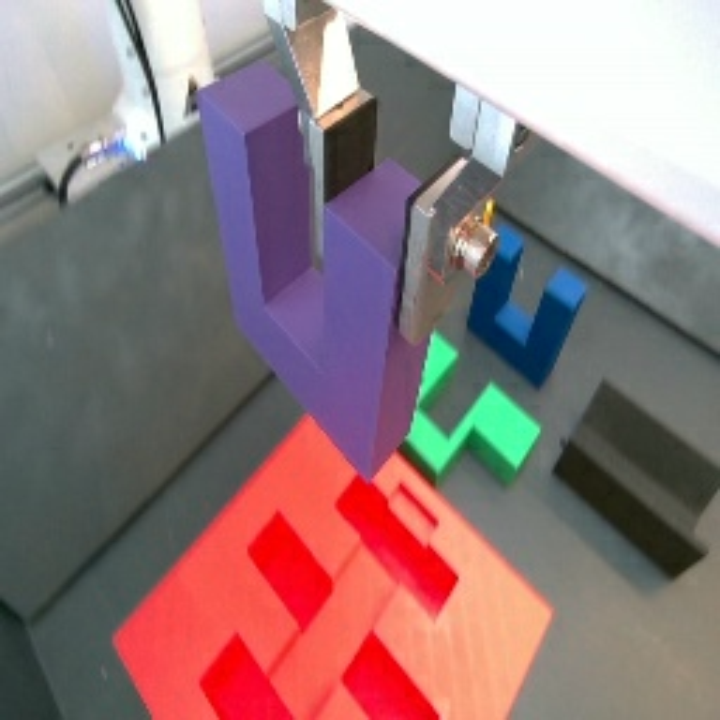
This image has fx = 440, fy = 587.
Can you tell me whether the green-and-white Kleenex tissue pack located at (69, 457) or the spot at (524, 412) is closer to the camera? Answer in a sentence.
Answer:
I can't tell, because I don't see any green-and-white Kleenex tissue pack.
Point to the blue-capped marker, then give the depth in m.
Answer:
No blue-capped marker in view, so I can't say.
